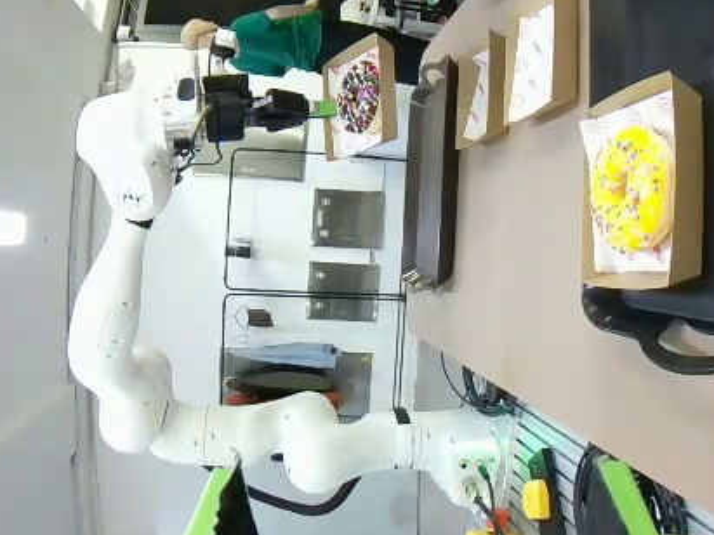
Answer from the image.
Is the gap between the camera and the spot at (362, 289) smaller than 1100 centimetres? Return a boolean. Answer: True
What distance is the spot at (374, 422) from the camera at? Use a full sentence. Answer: From the viewpoint of this photo, the spot at (374, 422) is 111 centimetres away.
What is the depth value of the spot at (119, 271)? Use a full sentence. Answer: Looking through the camera, the spot at (119, 271) is about 89 centimetres away.
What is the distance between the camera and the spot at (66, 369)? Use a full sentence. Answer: In camera coordinates, the spot at (66, 369) has a depth of 379 centimetres.
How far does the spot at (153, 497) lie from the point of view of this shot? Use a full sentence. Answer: In camera coordinates, the spot at (153, 497) has a depth of 428 centimetres.
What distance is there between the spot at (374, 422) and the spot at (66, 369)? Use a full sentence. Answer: The distance from the spot at (374, 422) to the spot at (66, 369) is 332 centimetres.
